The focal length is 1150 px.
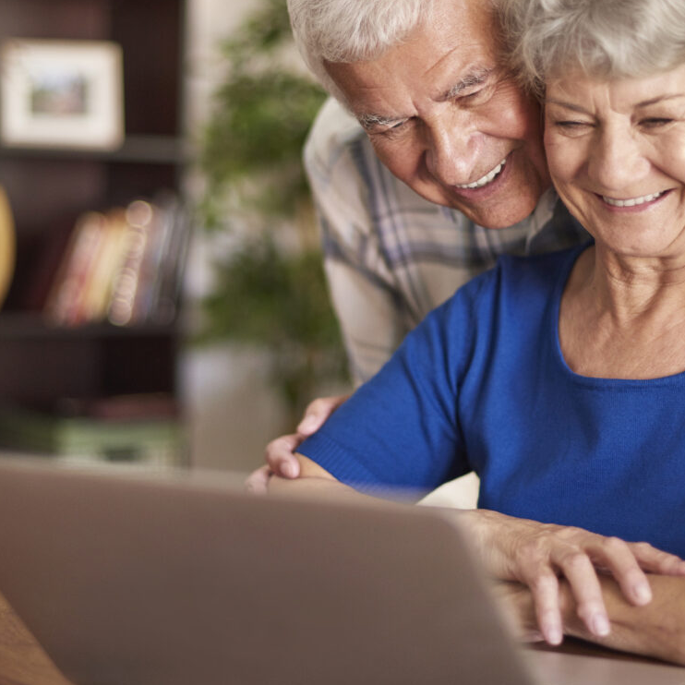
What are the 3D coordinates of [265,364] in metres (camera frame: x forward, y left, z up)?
(4.31, 0.29, -0.08)

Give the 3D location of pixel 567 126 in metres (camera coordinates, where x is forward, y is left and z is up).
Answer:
(1.20, -0.24, 0.23)

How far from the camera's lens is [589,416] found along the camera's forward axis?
1.24 meters

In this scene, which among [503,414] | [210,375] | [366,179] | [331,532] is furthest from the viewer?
[210,375]

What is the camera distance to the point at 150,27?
3.65m

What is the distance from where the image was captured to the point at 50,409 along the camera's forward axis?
371 centimetres

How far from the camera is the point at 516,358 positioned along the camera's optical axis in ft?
4.50

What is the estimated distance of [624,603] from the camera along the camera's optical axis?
0.93 m

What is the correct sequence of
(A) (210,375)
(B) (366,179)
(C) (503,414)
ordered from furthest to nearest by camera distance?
(A) (210,375), (B) (366,179), (C) (503,414)

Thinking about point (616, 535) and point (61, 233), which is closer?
point (616, 535)

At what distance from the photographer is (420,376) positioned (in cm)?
142

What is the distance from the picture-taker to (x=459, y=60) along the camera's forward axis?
132cm

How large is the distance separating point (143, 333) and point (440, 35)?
95.8 inches

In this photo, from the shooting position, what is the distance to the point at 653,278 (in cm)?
126

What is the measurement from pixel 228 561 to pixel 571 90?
2.26 ft

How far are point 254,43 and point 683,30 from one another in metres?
2.95

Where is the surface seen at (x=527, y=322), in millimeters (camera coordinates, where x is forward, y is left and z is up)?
(1395, -224, 24)

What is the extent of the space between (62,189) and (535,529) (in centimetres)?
295

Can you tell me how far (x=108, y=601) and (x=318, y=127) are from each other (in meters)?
1.29

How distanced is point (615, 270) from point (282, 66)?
2887 millimetres

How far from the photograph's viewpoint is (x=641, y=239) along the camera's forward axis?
119 centimetres

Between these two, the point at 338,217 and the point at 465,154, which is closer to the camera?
the point at 465,154

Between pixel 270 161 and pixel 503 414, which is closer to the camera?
pixel 503 414
